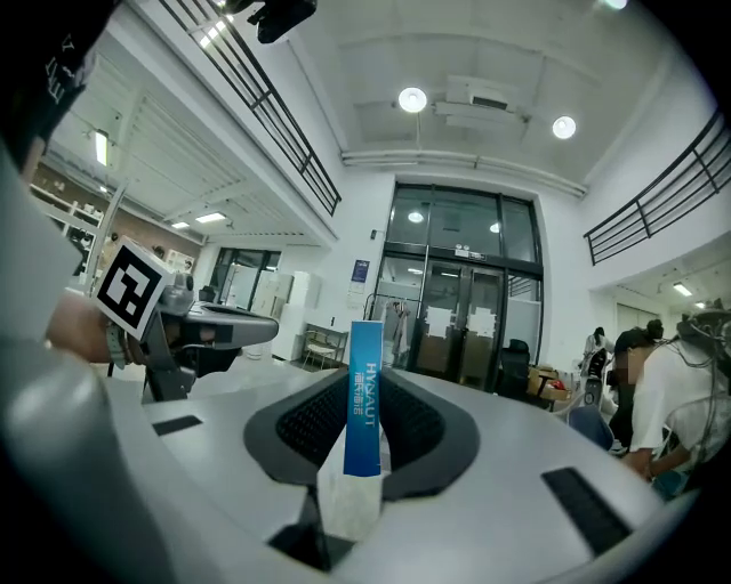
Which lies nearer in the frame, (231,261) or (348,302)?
(348,302)

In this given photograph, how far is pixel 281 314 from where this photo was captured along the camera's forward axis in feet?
9.940

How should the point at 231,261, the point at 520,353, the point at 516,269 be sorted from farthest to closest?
1. the point at 231,261
2. the point at 516,269
3. the point at 520,353

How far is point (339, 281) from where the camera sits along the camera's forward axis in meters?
3.362

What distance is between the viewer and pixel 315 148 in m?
2.754

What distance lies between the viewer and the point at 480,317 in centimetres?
288.1

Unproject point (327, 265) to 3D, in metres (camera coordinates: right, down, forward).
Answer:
(-0.813, -0.460, 3.516)

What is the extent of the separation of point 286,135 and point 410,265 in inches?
125.33

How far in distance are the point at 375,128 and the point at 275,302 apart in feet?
15.757

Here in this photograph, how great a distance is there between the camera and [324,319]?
10.666 ft

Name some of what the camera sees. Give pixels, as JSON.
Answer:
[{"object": "box", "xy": [363, 413]}]

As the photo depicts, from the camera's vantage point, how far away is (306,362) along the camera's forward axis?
2.910 metres

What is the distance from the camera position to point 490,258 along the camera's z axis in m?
2.965

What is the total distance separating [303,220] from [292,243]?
1.503m

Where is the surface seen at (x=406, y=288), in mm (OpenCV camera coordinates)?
(778, 13, 3353)

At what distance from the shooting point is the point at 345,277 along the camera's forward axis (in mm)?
3350

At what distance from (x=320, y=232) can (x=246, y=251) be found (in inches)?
132.58

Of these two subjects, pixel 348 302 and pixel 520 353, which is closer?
pixel 520 353
